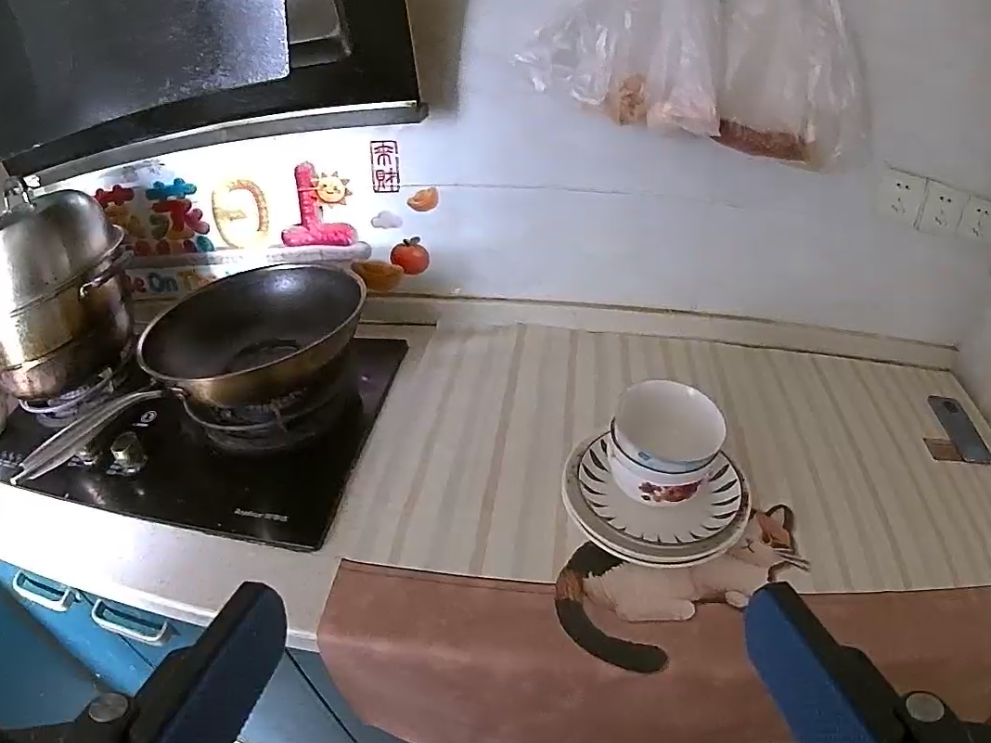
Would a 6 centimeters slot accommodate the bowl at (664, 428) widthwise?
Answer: No.
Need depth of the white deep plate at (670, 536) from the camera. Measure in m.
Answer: 0.512 meters.
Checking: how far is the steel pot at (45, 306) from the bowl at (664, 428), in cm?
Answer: 74.4 centimeters.
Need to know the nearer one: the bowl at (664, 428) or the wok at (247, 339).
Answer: The bowl.
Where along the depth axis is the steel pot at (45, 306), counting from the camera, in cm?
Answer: 53.1 centimeters.
